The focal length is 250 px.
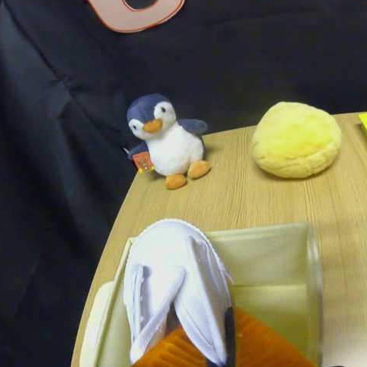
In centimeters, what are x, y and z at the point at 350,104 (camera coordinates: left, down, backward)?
(-42.6, -25.5, -53.0)

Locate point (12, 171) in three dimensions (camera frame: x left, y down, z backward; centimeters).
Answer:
(56.7, -6.1, -69.7)

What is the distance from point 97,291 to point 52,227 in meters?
0.467

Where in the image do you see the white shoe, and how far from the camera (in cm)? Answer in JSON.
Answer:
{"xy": [173, 282], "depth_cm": 12.4}

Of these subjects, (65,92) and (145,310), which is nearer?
(145,310)

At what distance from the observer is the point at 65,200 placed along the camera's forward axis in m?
0.881

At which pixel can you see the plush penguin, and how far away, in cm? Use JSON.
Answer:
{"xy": [168, 139], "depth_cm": 50.2}

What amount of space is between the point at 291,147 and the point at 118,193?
31.37 inches

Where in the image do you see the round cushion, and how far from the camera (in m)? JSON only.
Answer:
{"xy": [297, 139], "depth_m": 0.367}

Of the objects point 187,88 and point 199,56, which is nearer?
point 199,56

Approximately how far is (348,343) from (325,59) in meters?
0.658

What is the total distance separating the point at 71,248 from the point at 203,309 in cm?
88.0

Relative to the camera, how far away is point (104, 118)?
86.1 centimetres

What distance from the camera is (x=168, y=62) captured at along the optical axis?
63.4cm

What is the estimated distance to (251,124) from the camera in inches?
27.64

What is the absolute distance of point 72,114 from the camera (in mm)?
809

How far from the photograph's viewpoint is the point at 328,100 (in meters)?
0.554

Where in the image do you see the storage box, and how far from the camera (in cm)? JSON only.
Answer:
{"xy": [293, 259], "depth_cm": 21.8}

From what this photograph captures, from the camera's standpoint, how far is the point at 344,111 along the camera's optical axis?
55.5 centimetres

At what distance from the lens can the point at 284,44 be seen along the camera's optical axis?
0.487 meters

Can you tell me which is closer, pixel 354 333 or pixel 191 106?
pixel 354 333
